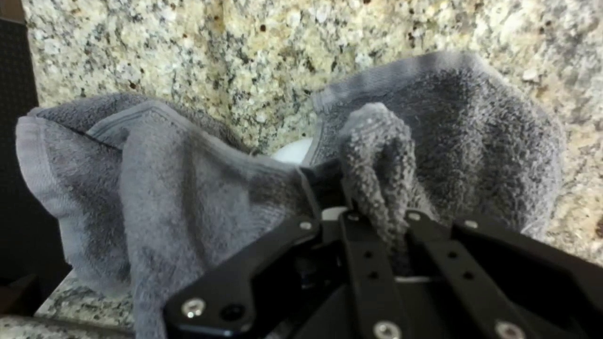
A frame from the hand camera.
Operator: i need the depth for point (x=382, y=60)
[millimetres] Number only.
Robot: 256
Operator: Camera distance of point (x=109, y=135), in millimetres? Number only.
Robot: 286
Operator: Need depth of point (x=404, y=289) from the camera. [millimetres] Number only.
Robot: 93
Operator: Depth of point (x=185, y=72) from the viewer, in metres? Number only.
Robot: 0.268
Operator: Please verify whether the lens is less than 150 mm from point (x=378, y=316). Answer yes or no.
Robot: yes
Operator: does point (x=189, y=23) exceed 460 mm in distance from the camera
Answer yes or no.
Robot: no
